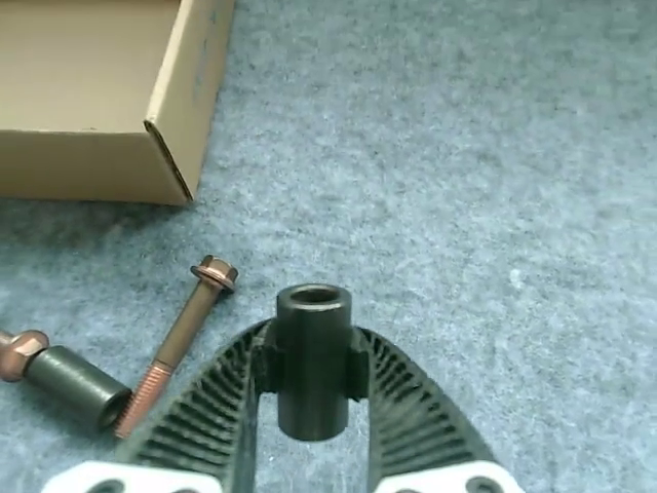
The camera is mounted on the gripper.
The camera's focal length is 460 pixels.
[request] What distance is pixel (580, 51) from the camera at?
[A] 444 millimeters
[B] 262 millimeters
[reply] [B]
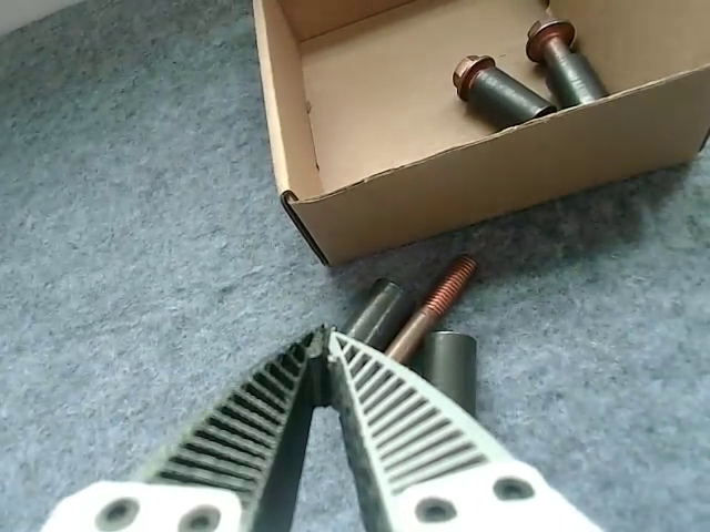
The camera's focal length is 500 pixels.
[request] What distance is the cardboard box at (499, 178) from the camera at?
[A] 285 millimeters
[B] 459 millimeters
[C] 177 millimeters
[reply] [C]
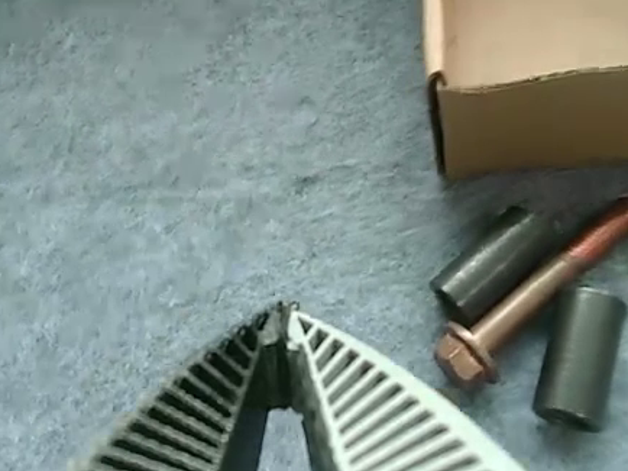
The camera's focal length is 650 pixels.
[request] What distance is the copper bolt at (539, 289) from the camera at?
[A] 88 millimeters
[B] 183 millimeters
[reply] [B]
